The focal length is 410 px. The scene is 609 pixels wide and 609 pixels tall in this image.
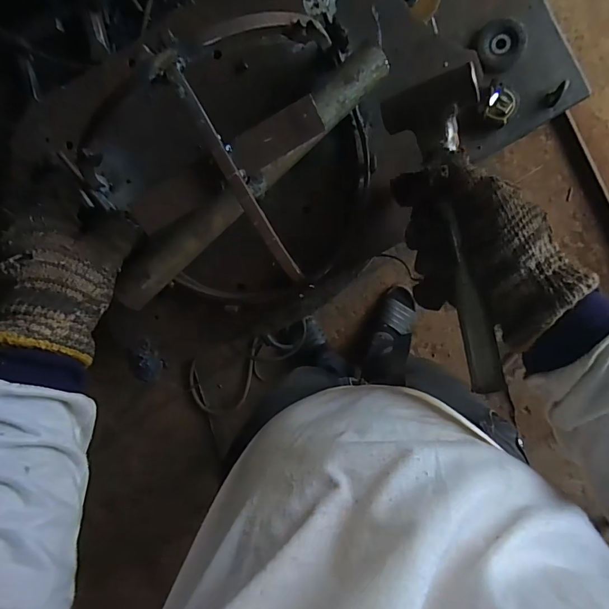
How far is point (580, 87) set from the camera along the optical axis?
65.7 cm

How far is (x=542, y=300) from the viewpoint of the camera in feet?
0.889

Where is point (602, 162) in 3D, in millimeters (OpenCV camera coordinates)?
(856, -408, 1178)

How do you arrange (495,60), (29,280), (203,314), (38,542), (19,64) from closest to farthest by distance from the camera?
(38,542)
(29,280)
(203,314)
(19,64)
(495,60)

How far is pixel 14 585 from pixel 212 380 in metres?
1.051

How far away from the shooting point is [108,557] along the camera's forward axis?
1352 mm

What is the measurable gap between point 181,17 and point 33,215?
0.228 meters

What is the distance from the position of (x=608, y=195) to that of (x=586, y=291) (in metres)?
1.147

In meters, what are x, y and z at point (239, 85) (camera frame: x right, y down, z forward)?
(-0.061, -0.204, 0.381)

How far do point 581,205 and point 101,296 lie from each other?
1308 mm

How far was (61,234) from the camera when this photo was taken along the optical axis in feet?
1.064

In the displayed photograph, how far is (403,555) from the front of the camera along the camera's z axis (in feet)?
0.558

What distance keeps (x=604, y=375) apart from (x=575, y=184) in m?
1.148

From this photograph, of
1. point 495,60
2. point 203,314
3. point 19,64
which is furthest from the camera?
point 495,60

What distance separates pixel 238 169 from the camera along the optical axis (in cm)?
29.5

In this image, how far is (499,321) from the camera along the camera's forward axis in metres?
0.301

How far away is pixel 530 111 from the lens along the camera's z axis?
2.183 ft

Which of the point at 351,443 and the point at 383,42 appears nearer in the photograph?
the point at 351,443

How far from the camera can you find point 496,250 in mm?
277

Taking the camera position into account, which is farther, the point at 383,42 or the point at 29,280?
the point at 383,42

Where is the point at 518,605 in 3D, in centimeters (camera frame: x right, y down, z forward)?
(8.4, 11.9, 16.1)

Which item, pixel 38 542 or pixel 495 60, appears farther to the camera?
pixel 495 60

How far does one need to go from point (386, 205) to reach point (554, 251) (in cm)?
15.3
